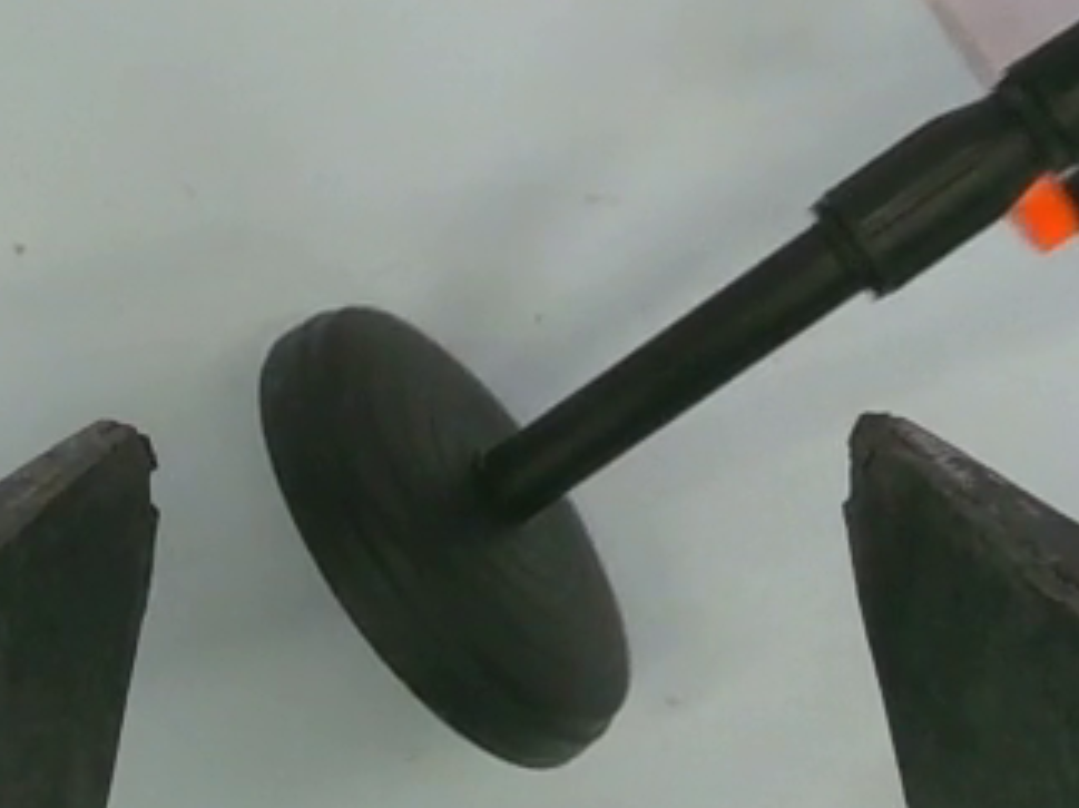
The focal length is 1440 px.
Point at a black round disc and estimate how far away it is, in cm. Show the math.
Location: (476, 595)
Opposite edges: (302, 324), (584, 746)
Size in pixels = √((584 - 302)² + (746 - 324)²) = 508 px
Actual size ≈ 10.4 cm
Distance = focal length × actual size / size in pixels = 1440 × 10.4 / 508 = 29.5 cm
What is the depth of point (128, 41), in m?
0.413
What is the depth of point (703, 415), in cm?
40.6
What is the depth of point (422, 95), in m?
0.437
